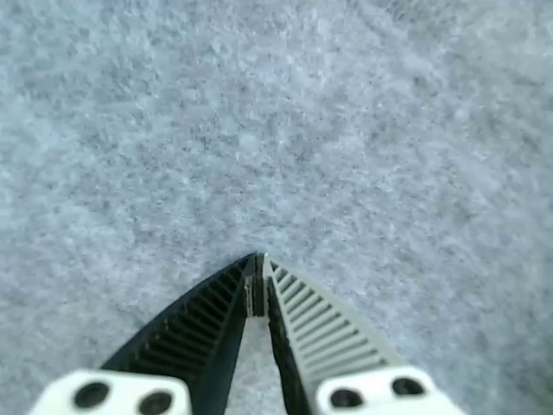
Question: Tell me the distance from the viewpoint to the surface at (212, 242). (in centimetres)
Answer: around 11 centimeters

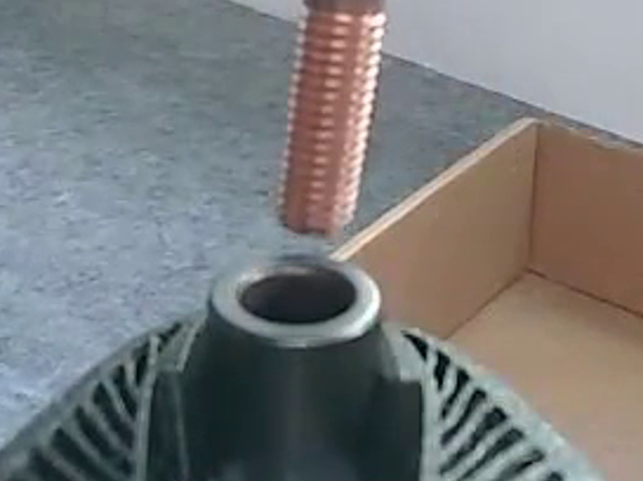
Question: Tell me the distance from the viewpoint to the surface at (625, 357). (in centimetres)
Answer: around 37 centimeters

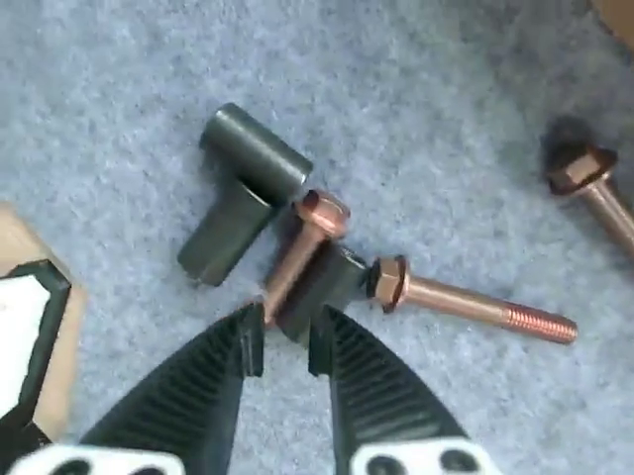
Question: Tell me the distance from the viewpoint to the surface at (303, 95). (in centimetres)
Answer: around 15 centimeters

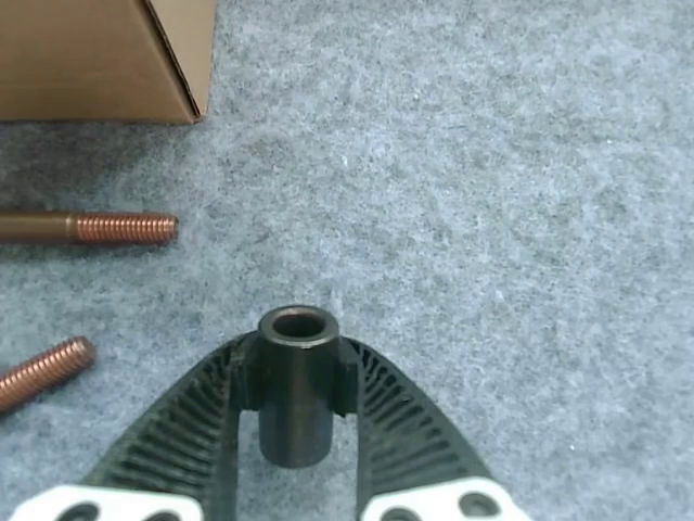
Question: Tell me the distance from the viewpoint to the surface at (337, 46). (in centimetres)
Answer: around 17 centimeters

